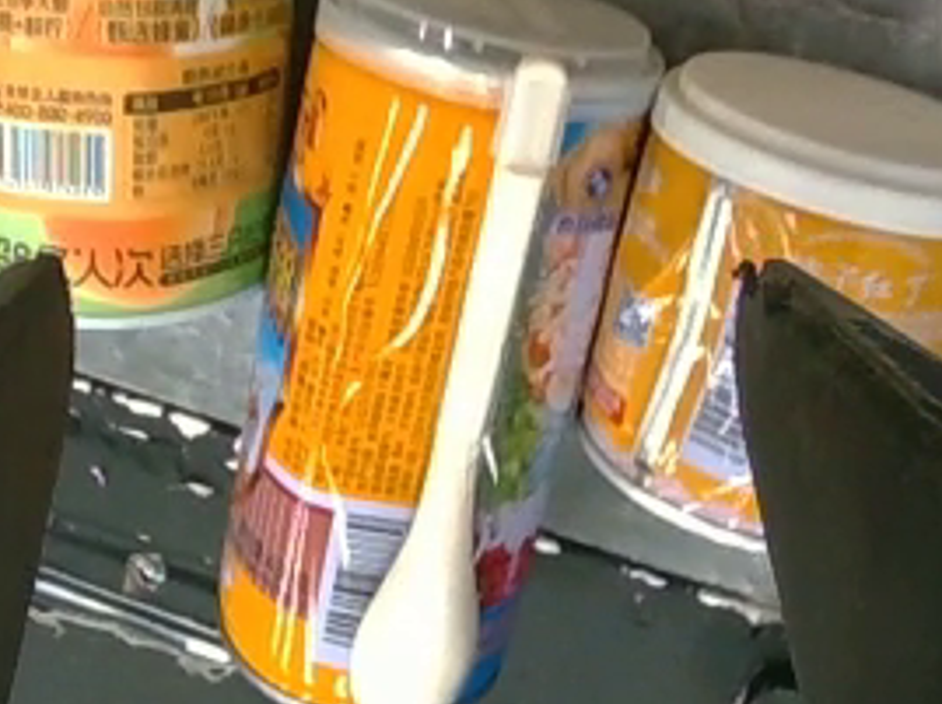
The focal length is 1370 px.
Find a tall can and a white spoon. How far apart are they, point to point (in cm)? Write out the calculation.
Tall can: at (421, 43), depth ≈ 23.6 cm
White spoon: at (411, 656), depth ≈ 25.9 cm
Offset across the image ≈ 11.4 cm
Depth offset = 25.9 − 23.6 = 2.3 cm
Straight-line distance = √(offset across the image² + depth offset²) = √(11.4² + 2.3²) = 11.6 cm
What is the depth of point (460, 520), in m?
0.25
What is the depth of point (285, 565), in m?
0.27
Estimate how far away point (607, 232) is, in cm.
25.1
